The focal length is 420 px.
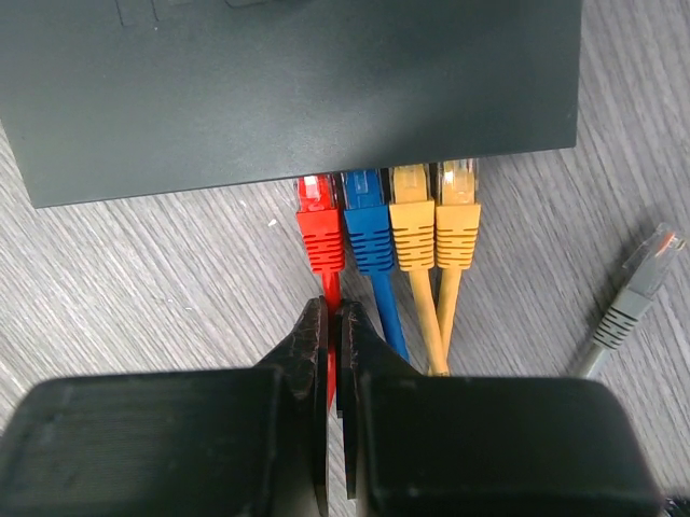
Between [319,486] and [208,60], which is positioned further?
[208,60]

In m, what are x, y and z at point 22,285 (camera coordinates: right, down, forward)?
(-0.131, 0.011, 0.168)

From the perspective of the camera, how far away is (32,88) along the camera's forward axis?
116mm

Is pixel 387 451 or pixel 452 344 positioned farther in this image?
pixel 452 344

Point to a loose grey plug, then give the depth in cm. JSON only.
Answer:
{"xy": [636, 291], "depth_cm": 13.0}

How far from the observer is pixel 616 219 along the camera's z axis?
0.446 ft

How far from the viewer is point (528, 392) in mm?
33

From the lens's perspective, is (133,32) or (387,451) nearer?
(387,451)

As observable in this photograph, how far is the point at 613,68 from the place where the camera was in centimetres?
12.2

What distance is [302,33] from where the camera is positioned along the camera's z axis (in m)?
0.105

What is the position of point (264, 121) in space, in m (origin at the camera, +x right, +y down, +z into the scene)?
(-0.022, -0.037, 0.113)

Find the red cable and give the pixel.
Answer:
[330,287]

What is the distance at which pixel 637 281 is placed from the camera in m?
0.129

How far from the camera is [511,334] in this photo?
15.3cm

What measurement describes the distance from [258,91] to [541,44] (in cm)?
7.1

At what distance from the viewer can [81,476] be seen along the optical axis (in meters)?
0.029

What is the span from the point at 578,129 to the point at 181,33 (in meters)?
0.117

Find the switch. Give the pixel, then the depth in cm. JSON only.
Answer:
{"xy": [291, 86], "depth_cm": 10.9}

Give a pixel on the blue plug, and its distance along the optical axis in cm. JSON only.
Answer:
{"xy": [368, 221], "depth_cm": 12.7}

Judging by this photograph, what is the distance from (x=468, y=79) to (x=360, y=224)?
0.049 metres

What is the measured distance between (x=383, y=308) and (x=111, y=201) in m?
0.105
